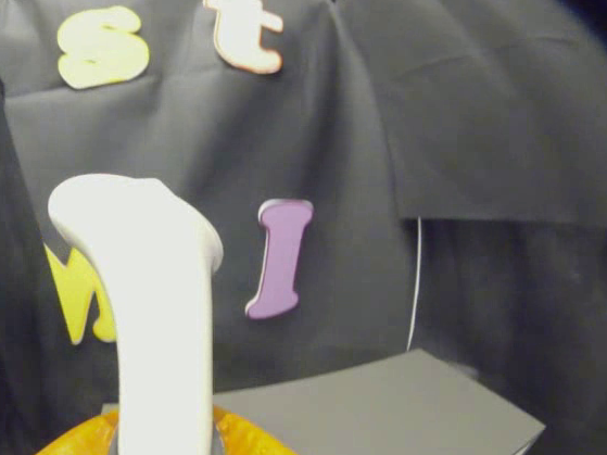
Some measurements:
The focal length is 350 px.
what depth is the flat grey box-like bench at <400, 428> at
Report lengths in cm. A rough figure will do. Not visible? Then just say "N/A".

36 cm

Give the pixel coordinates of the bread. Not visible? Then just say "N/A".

N/A

From this vantage point, how far off is point <369, 192>, in cm? A rough figure will do.

87 cm

Which is farther away in this picture, point <282, 146> or the cream-white plastic wand at <159, 396>? Not visible? Then just say "N/A".

Point <282, 146>

Check whether the distance from the camera to point <316, 90> is below 180 cm. True or false?

True

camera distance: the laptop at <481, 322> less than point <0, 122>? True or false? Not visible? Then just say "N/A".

N/A

